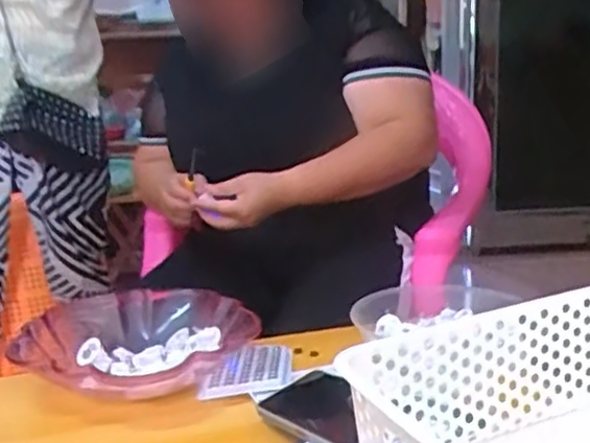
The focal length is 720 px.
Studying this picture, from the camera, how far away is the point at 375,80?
113.0cm

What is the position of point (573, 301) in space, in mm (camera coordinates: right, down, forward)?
(229, 65, 588)

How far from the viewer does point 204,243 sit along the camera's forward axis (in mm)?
1153

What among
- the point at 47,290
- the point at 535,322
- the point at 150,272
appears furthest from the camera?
the point at 47,290

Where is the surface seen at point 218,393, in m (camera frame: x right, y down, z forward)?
(-0.078, 0.177, 0.744)

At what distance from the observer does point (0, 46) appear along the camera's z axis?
1.205m

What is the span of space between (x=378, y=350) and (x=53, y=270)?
119.6 centimetres

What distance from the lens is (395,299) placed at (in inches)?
38.82

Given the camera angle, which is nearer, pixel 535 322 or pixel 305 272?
pixel 535 322

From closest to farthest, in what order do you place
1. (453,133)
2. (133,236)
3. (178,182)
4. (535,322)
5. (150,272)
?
(535,322), (178,182), (150,272), (453,133), (133,236)

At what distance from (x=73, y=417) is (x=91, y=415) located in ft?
0.054

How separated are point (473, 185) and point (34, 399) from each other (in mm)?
879

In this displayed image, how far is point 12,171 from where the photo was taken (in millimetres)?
1392

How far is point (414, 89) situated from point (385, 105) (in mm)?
49

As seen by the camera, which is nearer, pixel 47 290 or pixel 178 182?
pixel 178 182

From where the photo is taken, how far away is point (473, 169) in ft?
4.479

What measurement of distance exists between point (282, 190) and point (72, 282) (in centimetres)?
65.8

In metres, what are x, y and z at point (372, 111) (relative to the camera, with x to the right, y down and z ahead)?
(0.120, -0.171, 1.116)

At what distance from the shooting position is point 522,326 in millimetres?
570

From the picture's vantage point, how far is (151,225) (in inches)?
50.70

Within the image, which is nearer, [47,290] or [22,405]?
[22,405]

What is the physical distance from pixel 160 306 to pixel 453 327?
0.480 m

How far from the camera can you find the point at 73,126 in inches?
54.22
